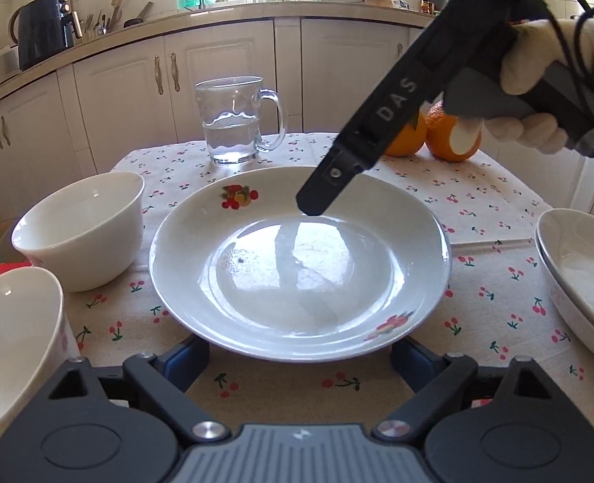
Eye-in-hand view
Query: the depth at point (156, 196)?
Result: 11.9 in.
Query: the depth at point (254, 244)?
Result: 8.8 in.
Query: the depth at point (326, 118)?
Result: 42.5 in.
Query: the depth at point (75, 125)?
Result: 37.2 in.
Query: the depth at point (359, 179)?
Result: 9.5 in.
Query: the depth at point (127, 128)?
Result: 39.5 in.
